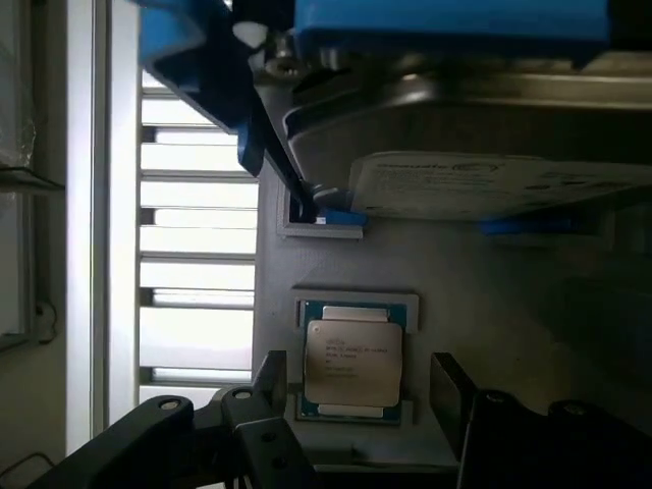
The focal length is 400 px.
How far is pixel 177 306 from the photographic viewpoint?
200mm

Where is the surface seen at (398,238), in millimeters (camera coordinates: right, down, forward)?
(34, -5, 186)

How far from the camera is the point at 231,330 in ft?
0.649

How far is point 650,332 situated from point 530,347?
0.058 metres

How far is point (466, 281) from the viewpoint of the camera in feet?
0.610

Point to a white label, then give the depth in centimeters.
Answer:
(489, 183), 8.8 centimeters

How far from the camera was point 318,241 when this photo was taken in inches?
7.36

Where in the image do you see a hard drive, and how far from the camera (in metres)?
(469,143), 0.058 metres

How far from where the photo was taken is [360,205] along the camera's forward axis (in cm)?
13.6

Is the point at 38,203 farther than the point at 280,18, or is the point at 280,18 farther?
the point at 38,203

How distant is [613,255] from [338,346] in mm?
133

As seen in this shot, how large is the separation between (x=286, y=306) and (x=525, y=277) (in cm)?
11.2

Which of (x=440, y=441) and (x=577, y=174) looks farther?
(x=440, y=441)

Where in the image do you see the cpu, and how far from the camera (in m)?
(354,361), 0.175 m

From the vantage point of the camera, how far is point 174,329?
0.199 meters

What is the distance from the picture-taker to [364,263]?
0.187 metres

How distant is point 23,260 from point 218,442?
3.601ft

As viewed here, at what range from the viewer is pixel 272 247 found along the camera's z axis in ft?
0.618

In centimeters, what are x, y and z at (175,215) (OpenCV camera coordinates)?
(-7.4, -1.7, 19.8)

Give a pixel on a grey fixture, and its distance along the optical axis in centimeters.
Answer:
[412,312], 17.7 centimeters

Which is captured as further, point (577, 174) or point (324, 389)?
point (324, 389)
